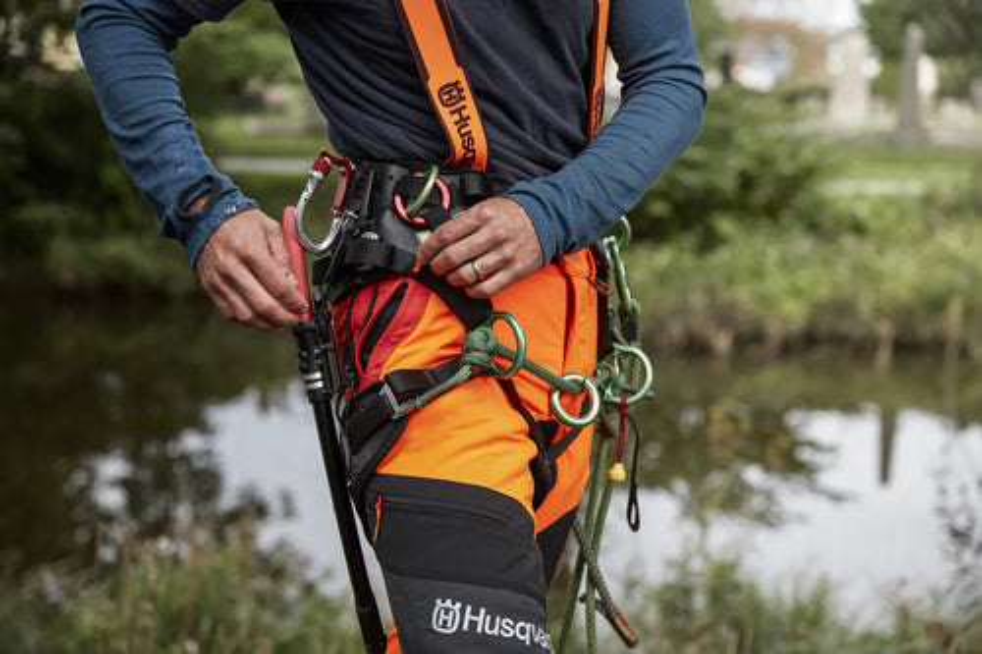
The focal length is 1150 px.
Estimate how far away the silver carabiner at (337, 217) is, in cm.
179.6
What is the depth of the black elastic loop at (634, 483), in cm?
211.5
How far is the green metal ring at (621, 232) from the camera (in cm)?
210.9
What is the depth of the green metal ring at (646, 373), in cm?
191.6
